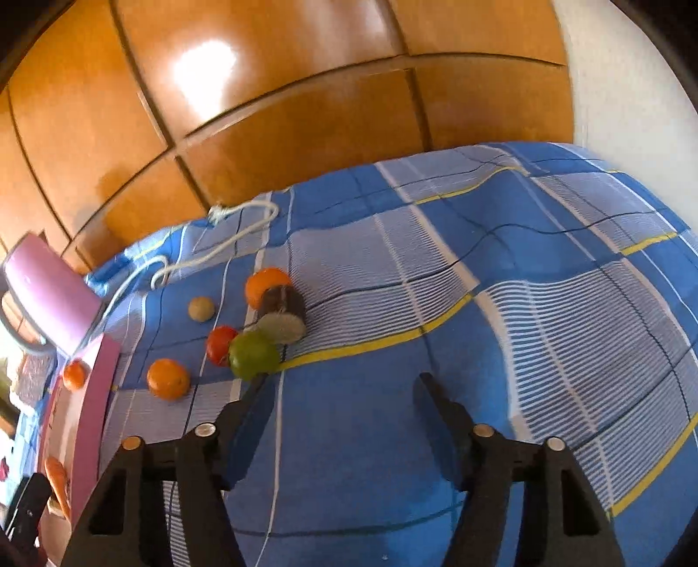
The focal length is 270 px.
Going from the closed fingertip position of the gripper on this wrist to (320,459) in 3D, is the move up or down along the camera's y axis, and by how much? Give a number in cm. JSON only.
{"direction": "down", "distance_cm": 4.4}

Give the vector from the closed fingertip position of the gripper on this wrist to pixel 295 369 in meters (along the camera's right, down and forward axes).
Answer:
(-0.032, 0.006, 0.040)

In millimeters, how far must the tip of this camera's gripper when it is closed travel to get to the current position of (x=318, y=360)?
43

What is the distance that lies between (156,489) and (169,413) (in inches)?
5.66

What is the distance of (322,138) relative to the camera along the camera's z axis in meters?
0.356

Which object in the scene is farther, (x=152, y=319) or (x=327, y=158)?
(x=327, y=158)

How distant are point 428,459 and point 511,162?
0.336 meters

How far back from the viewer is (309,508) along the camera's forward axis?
10.3 cm

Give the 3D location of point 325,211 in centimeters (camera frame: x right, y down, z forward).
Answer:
(-2.0, -10.9, 30.0)

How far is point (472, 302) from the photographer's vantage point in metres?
0.151

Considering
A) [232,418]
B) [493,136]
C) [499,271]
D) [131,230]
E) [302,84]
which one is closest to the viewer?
[232,418]

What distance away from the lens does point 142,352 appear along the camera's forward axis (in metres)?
0.234

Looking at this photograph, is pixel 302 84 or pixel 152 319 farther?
pixel 302 84

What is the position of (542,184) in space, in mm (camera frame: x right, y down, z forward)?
(236, -141, 228)

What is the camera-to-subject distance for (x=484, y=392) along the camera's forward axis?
0.378ft

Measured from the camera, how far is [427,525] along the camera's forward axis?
0.270 feet

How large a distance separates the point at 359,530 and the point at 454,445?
0.068 meters

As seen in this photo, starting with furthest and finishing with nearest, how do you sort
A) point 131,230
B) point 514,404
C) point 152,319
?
point 131,230
point 152,319
point 514,404

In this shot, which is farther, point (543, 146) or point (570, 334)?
point (543, 146)

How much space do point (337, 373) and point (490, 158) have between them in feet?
1.086

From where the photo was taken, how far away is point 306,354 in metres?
0.175

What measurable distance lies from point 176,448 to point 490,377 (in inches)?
5.44

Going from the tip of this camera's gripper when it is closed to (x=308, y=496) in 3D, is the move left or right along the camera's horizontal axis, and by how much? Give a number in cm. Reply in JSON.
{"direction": "left", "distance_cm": 1.8}

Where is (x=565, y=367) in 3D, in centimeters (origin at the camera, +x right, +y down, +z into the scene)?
(12.4, 3.5, 10.8)

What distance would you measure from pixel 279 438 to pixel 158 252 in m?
0.444

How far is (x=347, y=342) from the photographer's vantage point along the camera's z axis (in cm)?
17.2

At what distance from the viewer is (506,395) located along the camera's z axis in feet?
0.367
